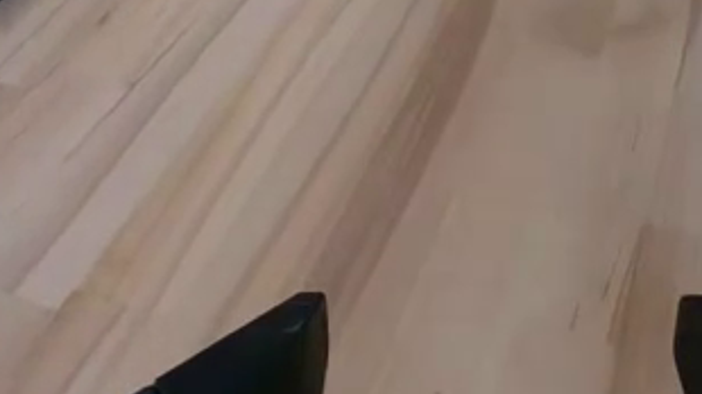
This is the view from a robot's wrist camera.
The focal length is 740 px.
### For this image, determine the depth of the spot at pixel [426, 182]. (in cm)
37 cm

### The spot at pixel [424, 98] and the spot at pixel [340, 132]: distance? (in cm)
5 cm

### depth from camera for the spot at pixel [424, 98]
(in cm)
40 cm

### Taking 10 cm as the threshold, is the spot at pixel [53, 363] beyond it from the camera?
Yes

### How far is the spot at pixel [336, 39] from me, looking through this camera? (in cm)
43 cm

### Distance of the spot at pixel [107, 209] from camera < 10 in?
No

